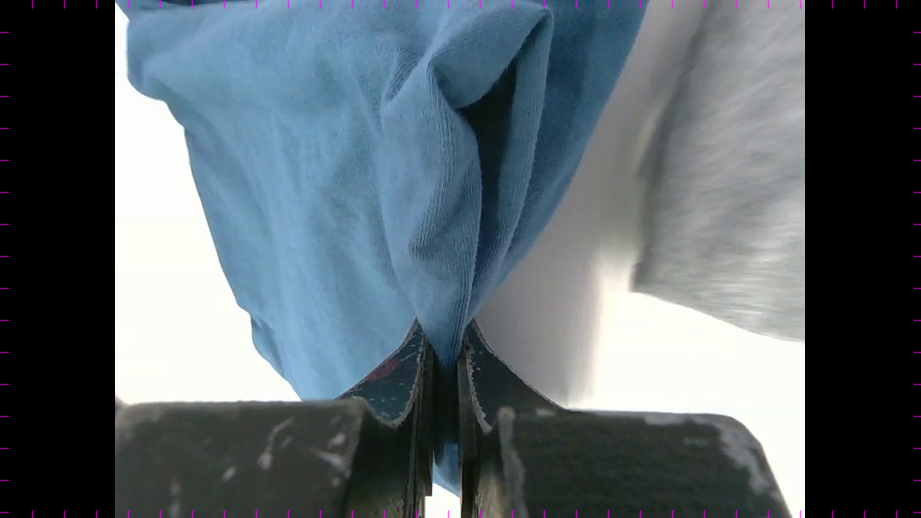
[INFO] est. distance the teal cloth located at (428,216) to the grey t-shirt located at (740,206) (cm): 8.7
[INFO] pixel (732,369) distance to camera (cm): 15.2
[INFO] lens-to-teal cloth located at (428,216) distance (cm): 10.5
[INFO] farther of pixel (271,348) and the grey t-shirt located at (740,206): pixel (271,348)
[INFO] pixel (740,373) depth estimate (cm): 15.2
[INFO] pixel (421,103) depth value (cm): 10.2
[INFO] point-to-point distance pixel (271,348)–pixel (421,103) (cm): 23.3
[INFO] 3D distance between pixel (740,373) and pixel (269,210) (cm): 22.6
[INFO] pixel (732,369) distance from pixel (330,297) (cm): 17.1
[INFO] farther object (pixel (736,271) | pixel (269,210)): pixel (269,210)
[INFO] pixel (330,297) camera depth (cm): 20.3
